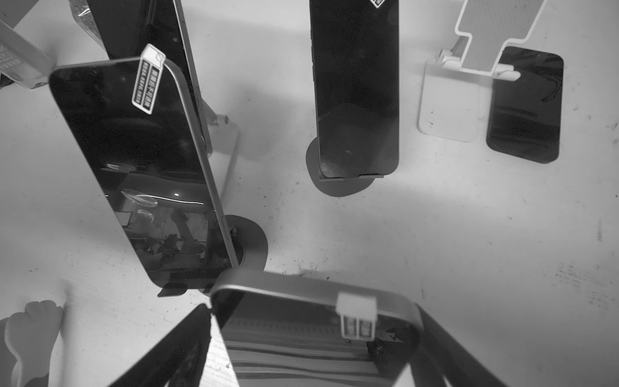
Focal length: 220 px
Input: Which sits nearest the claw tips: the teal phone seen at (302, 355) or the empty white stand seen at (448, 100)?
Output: It's the teal phone that's closer.
